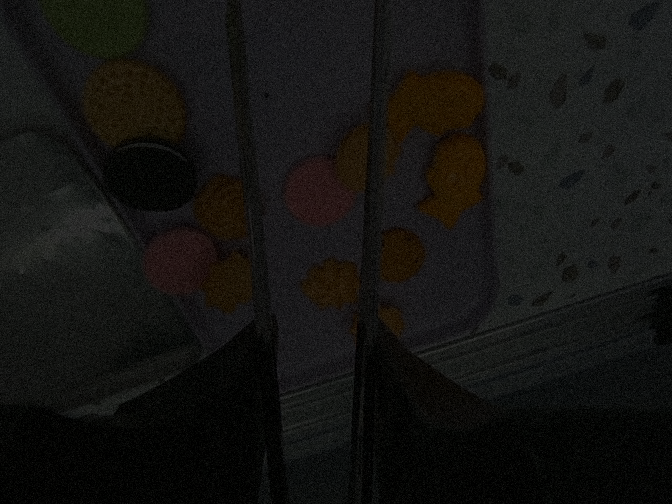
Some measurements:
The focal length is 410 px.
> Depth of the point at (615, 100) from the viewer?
26.6 cm
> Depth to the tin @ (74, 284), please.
26.0 cm
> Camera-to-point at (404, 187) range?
26.5 cm
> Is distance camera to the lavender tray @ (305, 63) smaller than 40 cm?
yes
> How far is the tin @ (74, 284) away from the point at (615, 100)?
37.2 cm
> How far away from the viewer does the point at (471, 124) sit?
24.7 cm
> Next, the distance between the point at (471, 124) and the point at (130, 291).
24.4 cm
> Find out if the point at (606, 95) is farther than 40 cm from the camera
no
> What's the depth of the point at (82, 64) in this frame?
19.8 cm
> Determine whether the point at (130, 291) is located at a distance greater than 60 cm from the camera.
no
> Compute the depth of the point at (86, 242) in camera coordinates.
24.7 cm
